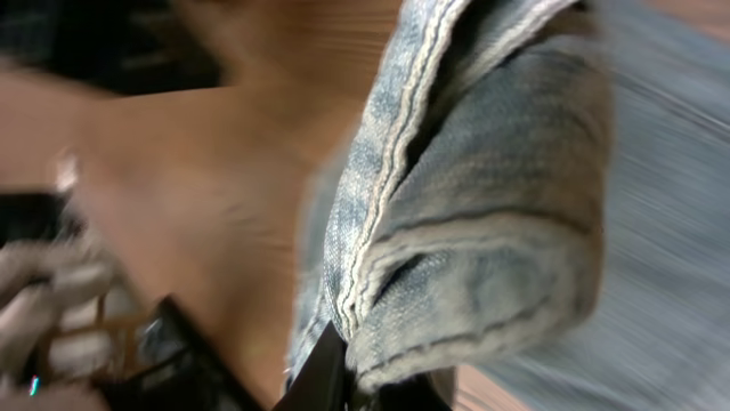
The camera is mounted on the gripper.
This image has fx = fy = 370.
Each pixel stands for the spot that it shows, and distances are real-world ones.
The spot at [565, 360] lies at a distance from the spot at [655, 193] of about 4.7 inches.
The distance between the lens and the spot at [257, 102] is 16.0 inches.
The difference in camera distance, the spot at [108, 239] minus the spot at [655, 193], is 18.4 inches.
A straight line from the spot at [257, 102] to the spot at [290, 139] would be 2.6 inches long.
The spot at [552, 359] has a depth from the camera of 9.7 inches.
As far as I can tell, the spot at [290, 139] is 14.9 inches from the camera.
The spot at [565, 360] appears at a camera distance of 9.5 inches.
